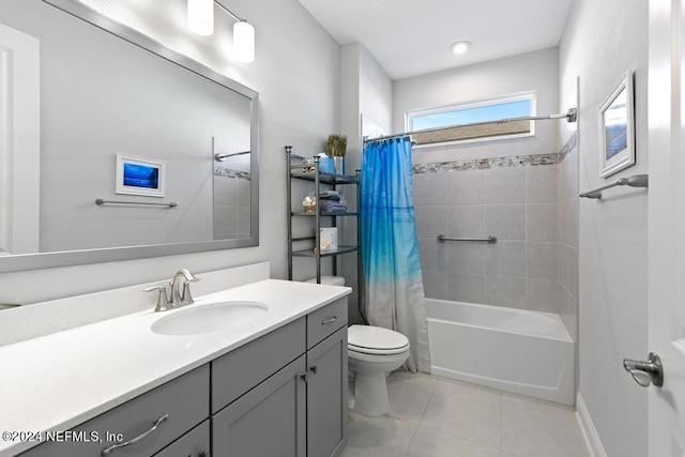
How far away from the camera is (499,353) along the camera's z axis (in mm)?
2170

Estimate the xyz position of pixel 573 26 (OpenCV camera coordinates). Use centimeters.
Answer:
(152, -133, 207)

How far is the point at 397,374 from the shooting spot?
2.37 metres

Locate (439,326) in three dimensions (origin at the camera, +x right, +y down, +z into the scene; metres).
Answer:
(0.73, 0.74, 2.37)

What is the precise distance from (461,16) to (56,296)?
2749 millimetres

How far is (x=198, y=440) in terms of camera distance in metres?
0.79

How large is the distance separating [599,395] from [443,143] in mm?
2220

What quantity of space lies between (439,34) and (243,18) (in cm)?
159

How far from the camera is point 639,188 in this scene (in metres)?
1.04

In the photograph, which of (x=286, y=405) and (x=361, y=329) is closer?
(x=286, y=405)

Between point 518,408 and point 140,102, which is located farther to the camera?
point 518,408

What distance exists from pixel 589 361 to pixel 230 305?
6.09 feet

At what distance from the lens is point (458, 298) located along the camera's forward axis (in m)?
2.95

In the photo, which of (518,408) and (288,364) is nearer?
(288,364)

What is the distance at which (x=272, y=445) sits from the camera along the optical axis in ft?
3.44

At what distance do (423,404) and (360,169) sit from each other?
1746 millimetres

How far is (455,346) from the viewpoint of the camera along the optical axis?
231cm

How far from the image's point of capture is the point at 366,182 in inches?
98.5

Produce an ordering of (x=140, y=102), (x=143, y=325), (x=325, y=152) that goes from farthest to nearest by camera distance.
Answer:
1. (x=325, y=152)
2. (x=140, y=102)
3. (x=143, y=325)

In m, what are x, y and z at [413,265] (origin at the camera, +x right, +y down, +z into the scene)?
(0.55, 0.29, 2.43)

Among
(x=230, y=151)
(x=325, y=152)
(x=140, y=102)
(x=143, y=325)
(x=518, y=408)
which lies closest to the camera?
(x=143, y=325)

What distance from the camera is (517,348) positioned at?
6.97 ft

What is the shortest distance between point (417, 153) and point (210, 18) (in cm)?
222
